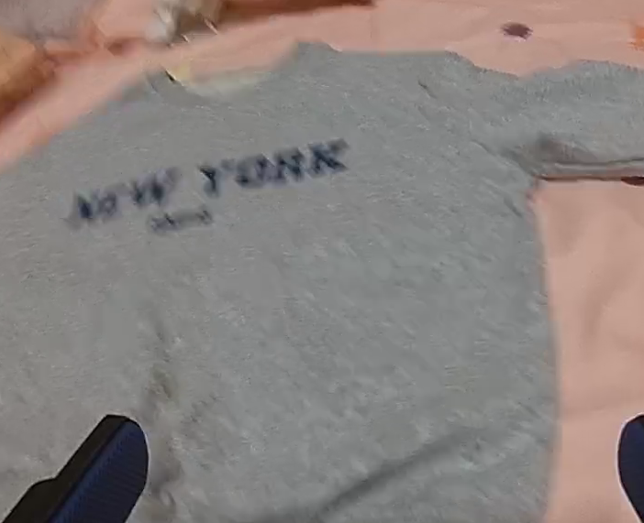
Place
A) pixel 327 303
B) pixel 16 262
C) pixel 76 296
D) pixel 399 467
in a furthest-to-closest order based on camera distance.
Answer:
pixel 16 262 → pixel 76 296 → pixel 327 303 → pixel 399 467

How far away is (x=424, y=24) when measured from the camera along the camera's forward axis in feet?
1.585

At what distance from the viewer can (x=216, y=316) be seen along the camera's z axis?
296 millimetres

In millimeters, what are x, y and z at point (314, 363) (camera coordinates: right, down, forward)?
(-4, 47, 259)

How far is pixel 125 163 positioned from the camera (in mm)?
444

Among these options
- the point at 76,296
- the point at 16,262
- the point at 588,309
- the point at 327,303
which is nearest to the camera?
the point at 588,309

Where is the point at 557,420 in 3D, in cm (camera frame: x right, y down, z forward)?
(9.6, 6.7, 21.2)

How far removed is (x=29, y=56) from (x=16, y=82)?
0.038 metres

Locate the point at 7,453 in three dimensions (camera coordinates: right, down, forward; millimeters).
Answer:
(-171, 101, 255)

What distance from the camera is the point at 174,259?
1.108ft

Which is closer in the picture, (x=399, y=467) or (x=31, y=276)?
(x=399, y=467)

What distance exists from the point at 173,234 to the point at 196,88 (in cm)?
20.2

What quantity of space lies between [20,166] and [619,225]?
52.7 centimetres

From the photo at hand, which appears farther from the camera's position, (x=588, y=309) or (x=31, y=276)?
(x=31, y=276)

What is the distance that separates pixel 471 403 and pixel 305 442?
0.236ft

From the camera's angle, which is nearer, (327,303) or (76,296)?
(327,303)

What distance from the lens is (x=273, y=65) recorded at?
1.644ft

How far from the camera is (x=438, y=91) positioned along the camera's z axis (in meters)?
0.395

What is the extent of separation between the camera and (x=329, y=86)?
444 millimetres

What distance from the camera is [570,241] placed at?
275mm

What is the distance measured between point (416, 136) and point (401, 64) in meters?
0.114

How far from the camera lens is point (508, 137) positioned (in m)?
0.326

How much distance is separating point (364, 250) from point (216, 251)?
0.302ft
